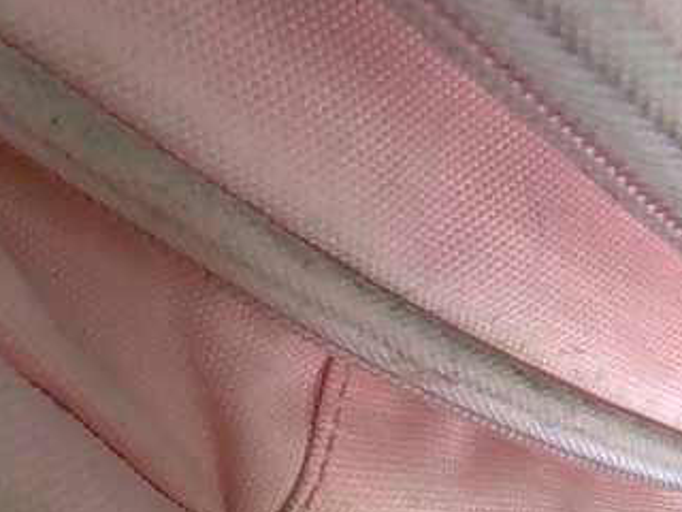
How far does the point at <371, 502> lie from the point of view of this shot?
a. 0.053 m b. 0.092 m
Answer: b
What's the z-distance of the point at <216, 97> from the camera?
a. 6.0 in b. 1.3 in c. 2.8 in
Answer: c
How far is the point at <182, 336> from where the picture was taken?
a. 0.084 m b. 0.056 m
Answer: a
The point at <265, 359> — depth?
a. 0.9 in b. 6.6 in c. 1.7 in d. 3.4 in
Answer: d
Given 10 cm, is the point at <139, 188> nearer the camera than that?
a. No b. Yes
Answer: b
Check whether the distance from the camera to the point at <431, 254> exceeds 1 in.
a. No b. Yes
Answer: b
